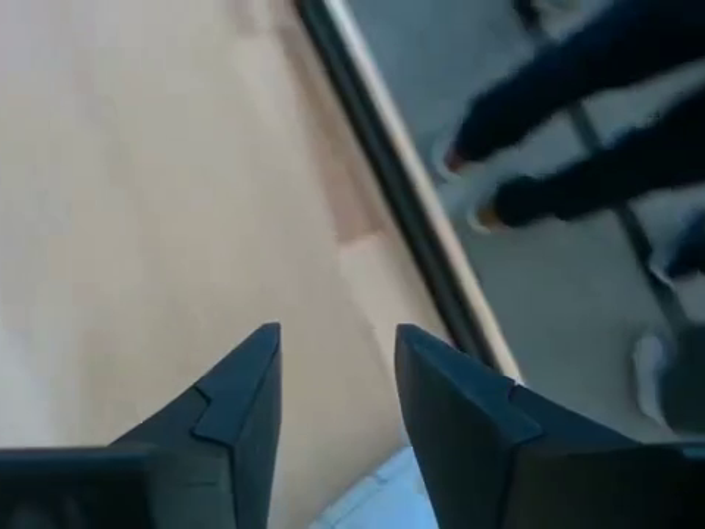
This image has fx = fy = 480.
measured depth of the spot at <491, 257>: 136.5 centimetres.
Distance (the spot at <491, 257>, the spot at <663, 387>): 65.4 centimetres.
estimated depth of the spot at <44, 296>: 28.7 centimetres.
the spot at <698, 357> depth from viewpoint: 147.0 centimetres.
